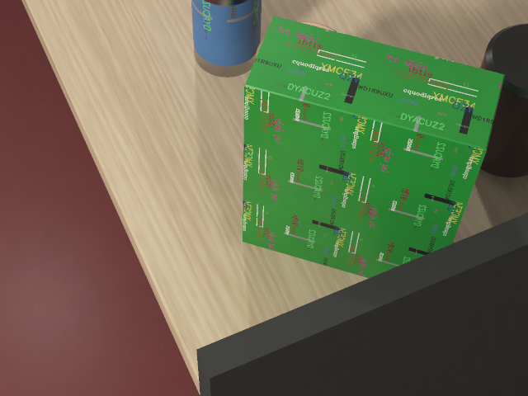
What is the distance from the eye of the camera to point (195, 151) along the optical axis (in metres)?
0.837

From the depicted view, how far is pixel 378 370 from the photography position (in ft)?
2.379

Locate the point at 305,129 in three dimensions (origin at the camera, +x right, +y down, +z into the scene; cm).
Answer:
(2.6, -4.3, 64.5)

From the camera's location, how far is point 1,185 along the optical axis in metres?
1.614

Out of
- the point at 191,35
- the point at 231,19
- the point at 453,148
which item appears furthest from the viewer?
the point at 191,35

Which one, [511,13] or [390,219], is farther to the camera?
[511,13]

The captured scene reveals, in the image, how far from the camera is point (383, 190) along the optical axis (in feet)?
2.213

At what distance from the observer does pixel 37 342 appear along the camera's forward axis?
1.474 metres

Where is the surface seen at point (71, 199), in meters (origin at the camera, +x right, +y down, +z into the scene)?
(-0.303, 0.002, 1.604)

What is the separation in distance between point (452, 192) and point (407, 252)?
0.090 meters

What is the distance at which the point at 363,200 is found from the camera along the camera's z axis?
691mm

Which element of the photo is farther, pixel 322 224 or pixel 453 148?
pixel 322 224

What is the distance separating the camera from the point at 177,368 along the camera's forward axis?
1.458m

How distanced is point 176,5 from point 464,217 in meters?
0.323

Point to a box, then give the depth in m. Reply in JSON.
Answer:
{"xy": [359, 148], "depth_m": 0.643}

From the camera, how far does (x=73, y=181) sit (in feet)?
5.320

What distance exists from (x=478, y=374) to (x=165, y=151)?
0.321 meters

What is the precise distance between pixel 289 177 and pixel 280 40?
10.0cm
